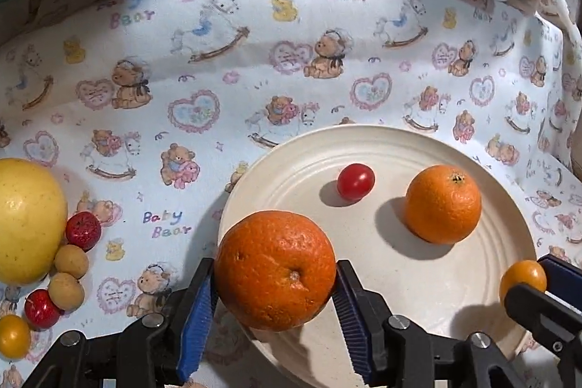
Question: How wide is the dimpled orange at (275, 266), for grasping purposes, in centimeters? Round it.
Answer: About 5 centimeters across.

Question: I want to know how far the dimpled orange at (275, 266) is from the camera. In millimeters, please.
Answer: Looks like 97 millimeters.

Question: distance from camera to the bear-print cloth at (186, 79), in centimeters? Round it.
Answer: Its depth is about 17 centimeters.

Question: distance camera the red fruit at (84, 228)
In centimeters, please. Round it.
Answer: Roughly 17 centimeters from the viewpoint.

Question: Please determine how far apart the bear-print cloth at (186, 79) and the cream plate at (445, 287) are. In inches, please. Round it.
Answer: Straight line: 8 inches.

